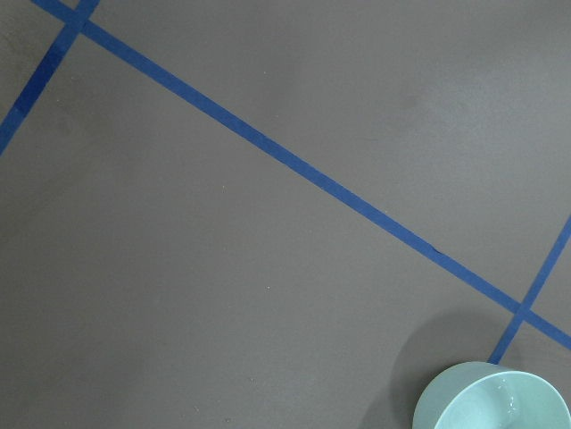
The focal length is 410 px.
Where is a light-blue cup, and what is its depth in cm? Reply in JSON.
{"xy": [476, 395], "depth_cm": 33.4}
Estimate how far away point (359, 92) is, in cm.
30.5
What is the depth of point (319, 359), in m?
0.314
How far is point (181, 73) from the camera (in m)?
0.284
